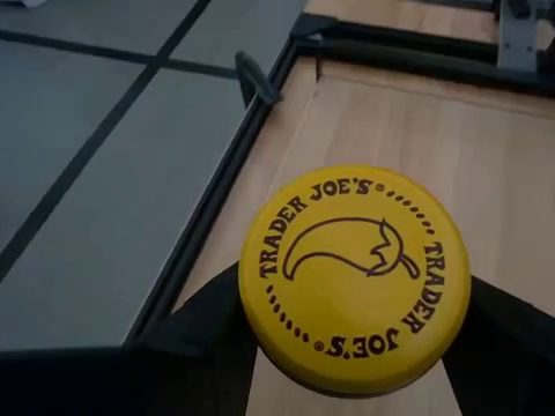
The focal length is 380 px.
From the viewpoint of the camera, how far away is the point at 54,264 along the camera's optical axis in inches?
52.45

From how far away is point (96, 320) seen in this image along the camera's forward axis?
3.958ft

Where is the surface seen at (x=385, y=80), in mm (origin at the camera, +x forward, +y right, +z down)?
(518, 154, -181)

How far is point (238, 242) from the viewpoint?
1.333ft

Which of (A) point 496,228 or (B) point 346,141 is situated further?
(B) point 346,141

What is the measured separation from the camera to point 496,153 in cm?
25.5

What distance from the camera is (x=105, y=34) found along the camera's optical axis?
6.669 ft

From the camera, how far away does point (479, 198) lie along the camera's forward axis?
23.7 centimetres

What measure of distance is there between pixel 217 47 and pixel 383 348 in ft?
6.637

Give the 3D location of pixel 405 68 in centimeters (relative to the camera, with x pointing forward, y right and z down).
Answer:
(51.7, 18.2, -19.9)

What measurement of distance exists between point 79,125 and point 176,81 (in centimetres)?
45.3

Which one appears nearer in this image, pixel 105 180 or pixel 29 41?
pixel 105 180

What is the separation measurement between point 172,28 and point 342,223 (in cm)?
221.9

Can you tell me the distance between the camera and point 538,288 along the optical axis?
20.2cm

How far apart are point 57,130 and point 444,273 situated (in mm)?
1906

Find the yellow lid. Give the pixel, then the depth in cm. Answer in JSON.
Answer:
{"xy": [355, 277], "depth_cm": 7.3}

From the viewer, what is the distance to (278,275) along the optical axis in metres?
0.076

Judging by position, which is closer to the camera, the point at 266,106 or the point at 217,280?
the point at 217,280
